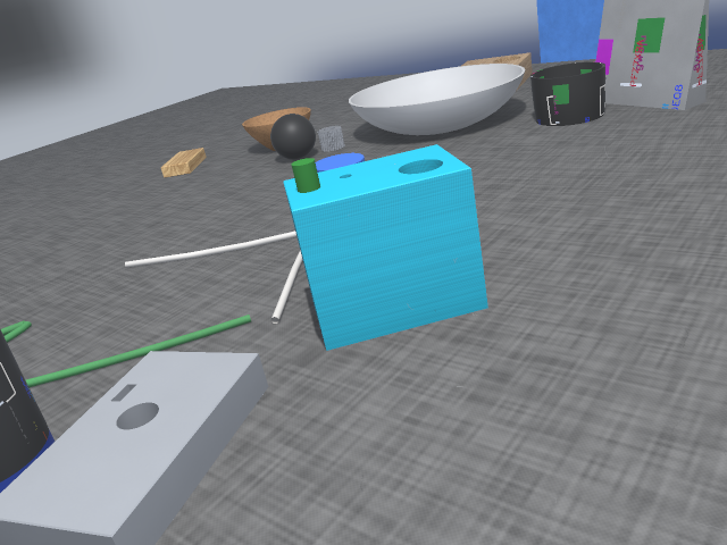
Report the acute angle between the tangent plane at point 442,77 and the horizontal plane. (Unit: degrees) 61
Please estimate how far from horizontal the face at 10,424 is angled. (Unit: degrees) 90
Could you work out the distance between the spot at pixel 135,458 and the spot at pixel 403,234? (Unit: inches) 6.1
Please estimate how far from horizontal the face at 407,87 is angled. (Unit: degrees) 57
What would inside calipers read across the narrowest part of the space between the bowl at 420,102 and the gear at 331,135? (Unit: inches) 0.9
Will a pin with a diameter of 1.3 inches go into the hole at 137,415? No.
